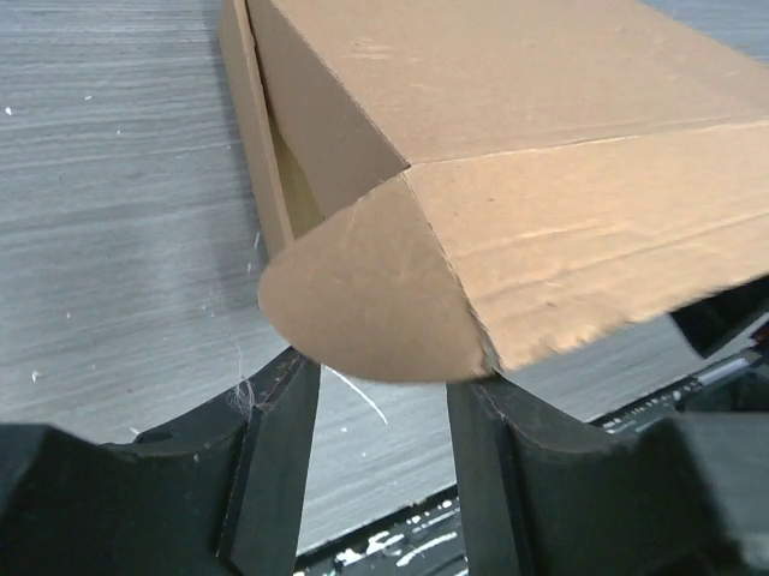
Q1. The cardboard at 537,174 sideways from the fingers: how far?
A1. Right: 4.5 centimeters.

Q2. How far forward is the cardboard at 537,174, measured from the fingertips along where the gripper points?
A2. 2.8 centimeters.

